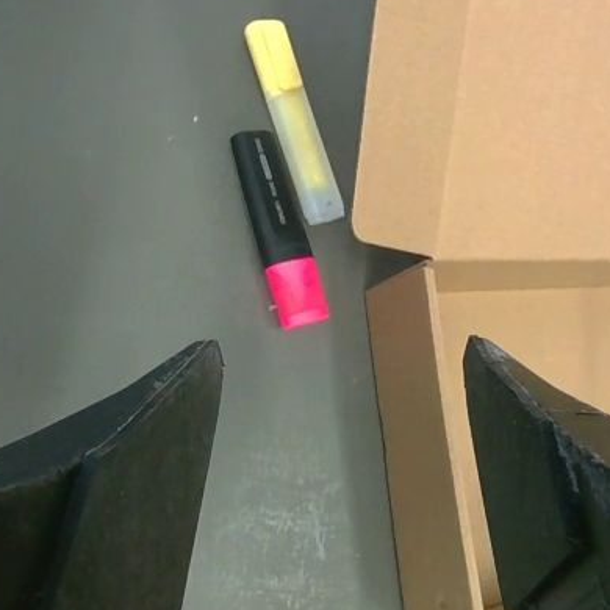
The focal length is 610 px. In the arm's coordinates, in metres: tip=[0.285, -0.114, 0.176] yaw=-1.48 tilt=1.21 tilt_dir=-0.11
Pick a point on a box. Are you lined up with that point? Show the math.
Box: at (598, 114)
Spot straight below the gripper: (183, 405)
Gap right in the picture ≈ 0.179 m
Gap up in the picture ≈ 0.146 m
Picture right, in the arm's axes = (cos(yaw), sin(yaw)) = (cos(-1.48), sin(-1.48)) = (0.091, -0.996)
Picture up, in the arm's axes = (-sin(yaw), cos(yaw)) = (0.996, 0.091)
Move = gap right * picture right + gap up * picture up = 0.179 * (0.091, -0.996) + 0.146 * (0.996, 0.091) = (0.162, -0.165) m
New position = tip + move = (0.285, -0.114) + (0.162, -0.165) = (0.447, -0.279) m
Length of the move = sqrt(0.162^2 + (-0.165)^2) = 0.231 m
Lined up (within 0.02 m)? 0.231 >= 0.02, so no
